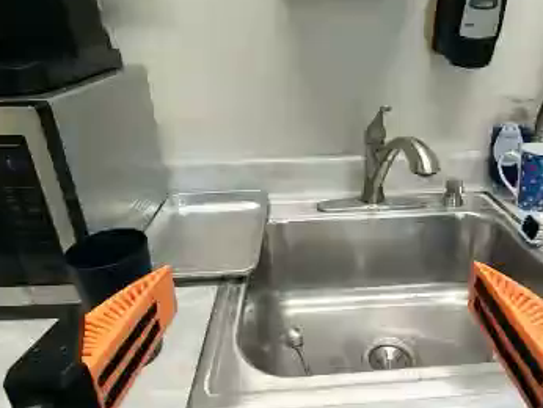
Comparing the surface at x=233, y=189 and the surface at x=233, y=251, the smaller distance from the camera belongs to the surface at x=233, y=251.
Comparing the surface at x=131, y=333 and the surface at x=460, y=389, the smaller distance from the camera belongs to the surface at x=131, y=333.
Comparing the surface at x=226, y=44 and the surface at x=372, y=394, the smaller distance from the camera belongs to the surface at x=372, y=394.
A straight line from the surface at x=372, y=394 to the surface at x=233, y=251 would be 14.6 inches long.
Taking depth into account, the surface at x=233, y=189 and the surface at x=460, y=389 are 25.8 inches apart.
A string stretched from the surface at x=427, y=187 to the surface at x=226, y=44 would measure 23.3 inches.
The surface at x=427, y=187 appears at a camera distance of 36.2 inches.
